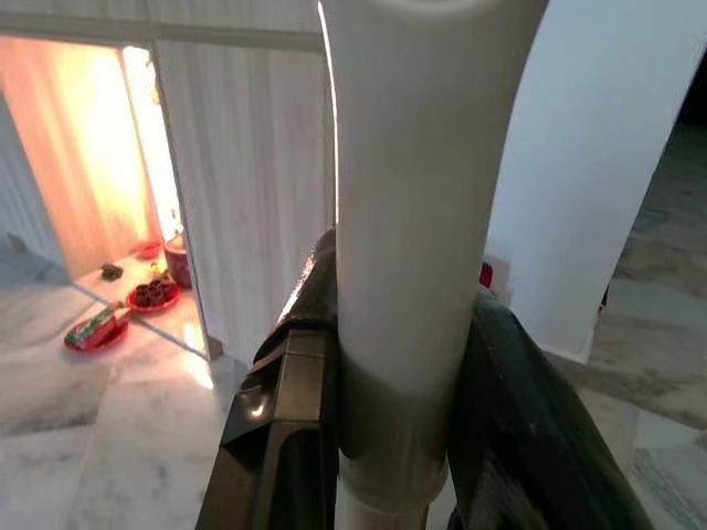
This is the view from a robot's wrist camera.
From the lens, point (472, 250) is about 0.062 meters away.
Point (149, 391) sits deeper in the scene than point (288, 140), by 0.335 meters.
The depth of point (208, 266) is 1.001 meters.
